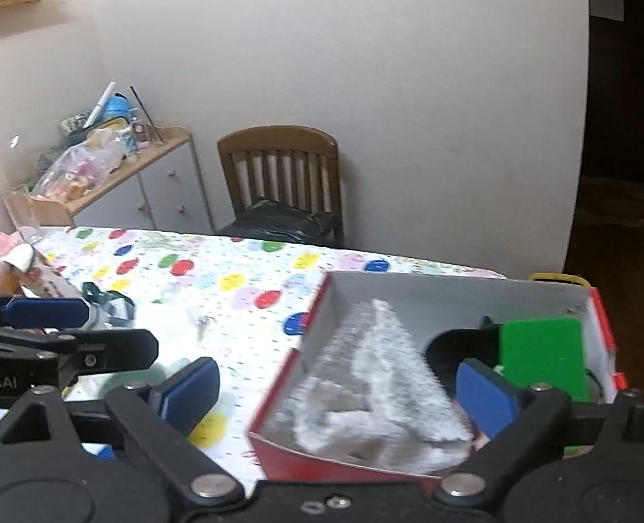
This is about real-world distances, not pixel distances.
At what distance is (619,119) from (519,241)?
1720 mm

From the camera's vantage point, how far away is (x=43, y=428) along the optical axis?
8.0cm

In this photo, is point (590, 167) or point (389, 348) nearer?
point (389, 348)

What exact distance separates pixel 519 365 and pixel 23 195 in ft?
3.653

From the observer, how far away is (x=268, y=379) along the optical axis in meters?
0.443

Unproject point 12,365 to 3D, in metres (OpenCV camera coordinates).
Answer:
(-0.106, 0.035, 0.112)

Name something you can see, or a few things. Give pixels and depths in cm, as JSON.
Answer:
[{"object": "box", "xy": [463, 296], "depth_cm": 38.5}, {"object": "green sponge", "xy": [543, 355], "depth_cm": 27.3}, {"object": "sideboard", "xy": [145, 185], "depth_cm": 116.8}]

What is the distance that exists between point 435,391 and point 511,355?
66mm

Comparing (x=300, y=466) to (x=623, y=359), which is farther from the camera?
(x=623, y=359)

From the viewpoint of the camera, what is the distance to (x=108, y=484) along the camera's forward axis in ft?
0.182

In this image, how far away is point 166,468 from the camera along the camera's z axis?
65 mm

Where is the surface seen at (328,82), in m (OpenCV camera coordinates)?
(0.015, -0.511, 1.135)

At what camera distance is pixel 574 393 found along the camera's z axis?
250 mm

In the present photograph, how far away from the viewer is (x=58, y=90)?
1.120 metres

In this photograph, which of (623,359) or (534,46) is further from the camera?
(623,359)

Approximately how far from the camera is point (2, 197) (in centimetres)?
97.7

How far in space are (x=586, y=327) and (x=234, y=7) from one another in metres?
1.216

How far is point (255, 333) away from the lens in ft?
1.668
